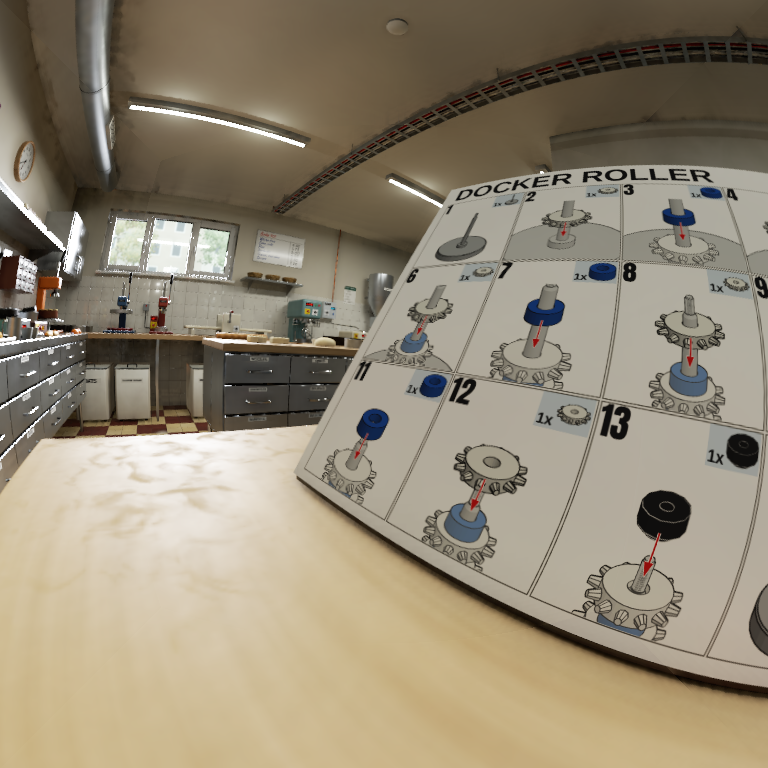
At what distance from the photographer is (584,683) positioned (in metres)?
0.062

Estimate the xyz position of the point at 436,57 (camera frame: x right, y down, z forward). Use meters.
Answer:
(0.289, -1.800, 1.167)

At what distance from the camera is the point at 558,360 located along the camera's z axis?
0.144 meters

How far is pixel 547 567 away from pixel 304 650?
0.307ft

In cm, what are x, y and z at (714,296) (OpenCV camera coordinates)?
(16.2, -4.3, 9.9)

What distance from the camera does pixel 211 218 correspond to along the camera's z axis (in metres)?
3.381

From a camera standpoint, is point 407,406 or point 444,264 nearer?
point 407,406

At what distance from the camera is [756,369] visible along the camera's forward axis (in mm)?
75

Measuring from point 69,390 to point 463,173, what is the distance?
379.3cm

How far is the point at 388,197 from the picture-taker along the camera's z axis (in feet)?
10.822

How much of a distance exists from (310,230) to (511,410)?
482.3cm

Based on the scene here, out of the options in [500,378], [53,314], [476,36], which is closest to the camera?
[500,378]

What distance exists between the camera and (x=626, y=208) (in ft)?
0.505

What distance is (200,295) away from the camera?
138.24 inches

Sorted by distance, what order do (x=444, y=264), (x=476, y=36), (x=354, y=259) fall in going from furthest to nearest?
(x=354, y=259) > (x=476, y=36) > (x=444, y=264)

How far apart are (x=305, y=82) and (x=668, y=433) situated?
242.1cm

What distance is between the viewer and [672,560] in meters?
0.074

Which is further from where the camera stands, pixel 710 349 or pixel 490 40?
pixel 490 40

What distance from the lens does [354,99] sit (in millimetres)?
1627

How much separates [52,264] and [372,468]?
138.75 inches

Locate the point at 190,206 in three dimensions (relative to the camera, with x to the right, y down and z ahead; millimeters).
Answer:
(-2381, -2184, 3168)

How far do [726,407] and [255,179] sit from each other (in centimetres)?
383.2

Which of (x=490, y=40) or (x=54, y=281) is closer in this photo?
(x=490, y=40)
